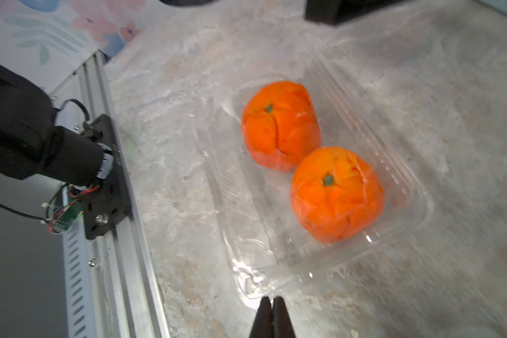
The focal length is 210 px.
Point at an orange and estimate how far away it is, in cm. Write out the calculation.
Location: (280, 125)
Edge pixels: (244, 140), (316, 114)
Apparent size = sqrt((316 - 244)^2 + (140 - 114)^2) = 77 px
Actual size ≈ 7.2 cm
Depth = focal length * actual size / apparent size = 210 * 7.2 / 77 = 19.6 cm
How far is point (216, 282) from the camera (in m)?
0.22
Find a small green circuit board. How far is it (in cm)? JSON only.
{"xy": [66, 217], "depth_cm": 30.9}
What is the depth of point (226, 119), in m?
0.28
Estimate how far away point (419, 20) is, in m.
0.24
